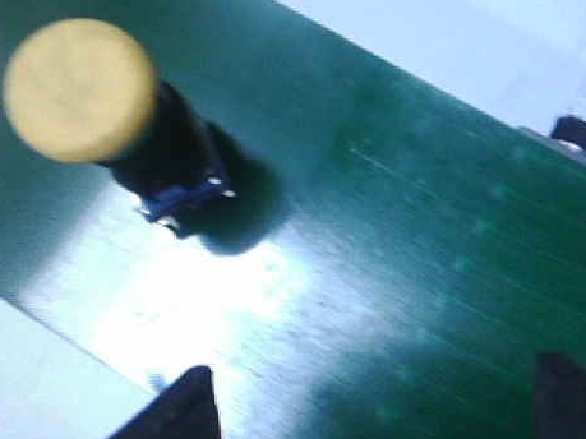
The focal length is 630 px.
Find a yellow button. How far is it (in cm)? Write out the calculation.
Location: (81, 86)
Opposite edges: (4, 89), (156, 89)
Size in pixels = 156 − 4 = 152 px
True size ≈ 3.6 cm
Distance = focal length × true size ÷ size in pixels = 630 × 3.6 ÷ 152 = 14.9 cm
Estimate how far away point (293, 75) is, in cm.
23.5
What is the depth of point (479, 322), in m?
0.22
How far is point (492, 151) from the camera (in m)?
0.23
